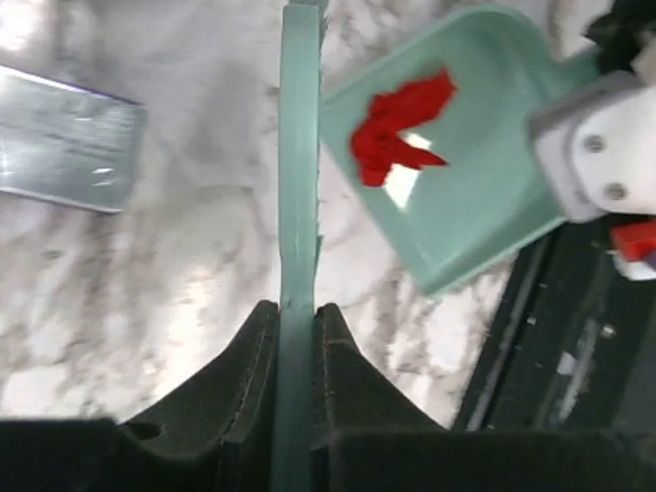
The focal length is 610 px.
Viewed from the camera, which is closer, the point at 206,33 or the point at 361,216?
the point at 206,33

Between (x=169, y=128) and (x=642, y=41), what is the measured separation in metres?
0.212

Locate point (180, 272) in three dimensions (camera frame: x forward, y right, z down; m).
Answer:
(0.318, -0.077, 0.014)

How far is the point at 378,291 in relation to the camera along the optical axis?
374mm

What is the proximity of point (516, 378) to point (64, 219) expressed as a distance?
32.1 cm

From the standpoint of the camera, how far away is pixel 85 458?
0.034 metres

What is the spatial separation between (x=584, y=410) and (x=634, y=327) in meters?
0.077

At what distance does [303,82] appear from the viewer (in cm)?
14.6

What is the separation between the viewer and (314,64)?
146 mm

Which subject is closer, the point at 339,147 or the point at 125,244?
the point at 125,244

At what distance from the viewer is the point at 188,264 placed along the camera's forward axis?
1.046ft

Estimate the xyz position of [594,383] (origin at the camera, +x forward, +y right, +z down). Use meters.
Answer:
(0.474, 0.207, 0.106)

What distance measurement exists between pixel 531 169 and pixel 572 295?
0.123 meters

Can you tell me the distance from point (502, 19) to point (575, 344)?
0.817 ft

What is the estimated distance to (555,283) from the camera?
0.442 m

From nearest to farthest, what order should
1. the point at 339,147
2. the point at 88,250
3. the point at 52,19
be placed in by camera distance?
the point at 52,19 → the point at 88,250 → the point at 339,147

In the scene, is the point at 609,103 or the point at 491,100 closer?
the point at 609,103

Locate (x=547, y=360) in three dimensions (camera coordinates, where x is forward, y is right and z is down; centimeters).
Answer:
(45.1, 16.2, 8.4)

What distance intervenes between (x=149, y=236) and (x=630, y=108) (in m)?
0.221

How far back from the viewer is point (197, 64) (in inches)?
11.93

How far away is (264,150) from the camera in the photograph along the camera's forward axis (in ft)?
1.071

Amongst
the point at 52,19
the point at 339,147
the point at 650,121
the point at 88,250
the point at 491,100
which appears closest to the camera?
the point at 650,121

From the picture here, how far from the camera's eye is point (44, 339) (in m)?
0.294
